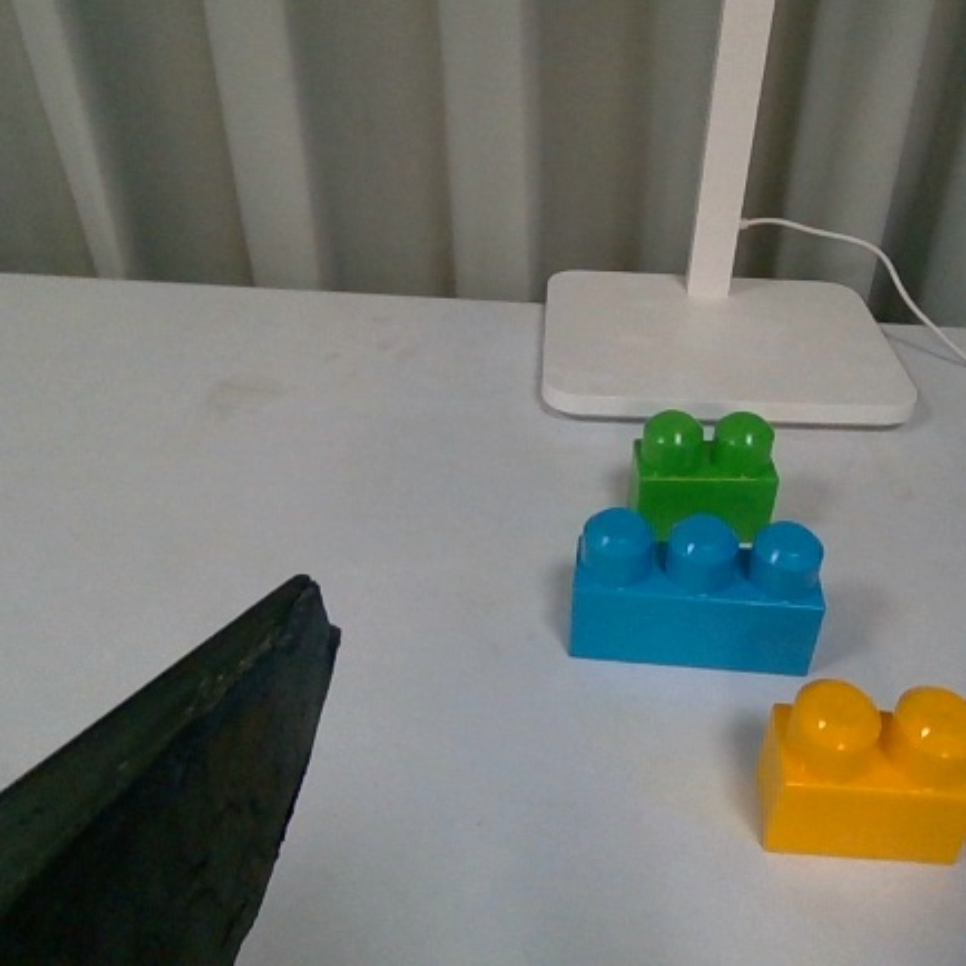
Centering the tool tip on the yellow block calls for a sideways translation of 7.2 centimetres right.
